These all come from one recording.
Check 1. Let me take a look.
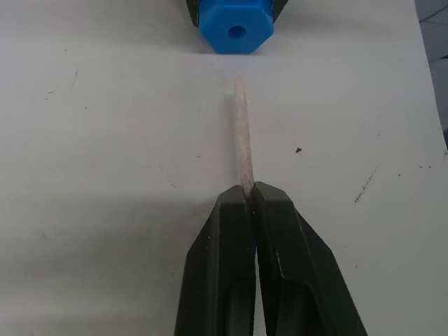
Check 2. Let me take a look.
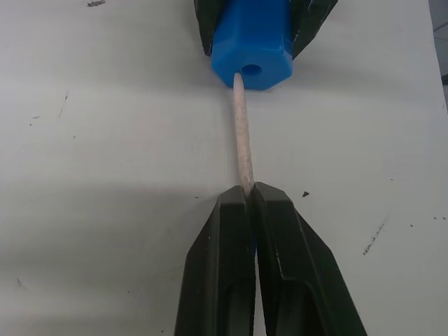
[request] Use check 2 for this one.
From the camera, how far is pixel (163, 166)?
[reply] The depth is 10.7 cm.
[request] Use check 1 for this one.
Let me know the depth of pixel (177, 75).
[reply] Estimated at 12.3 cm.
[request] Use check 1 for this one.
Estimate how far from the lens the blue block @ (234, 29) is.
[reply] About 11.5 cm from the camera.
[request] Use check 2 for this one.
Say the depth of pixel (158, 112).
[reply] It's roughly 11.3 cm from the lens.
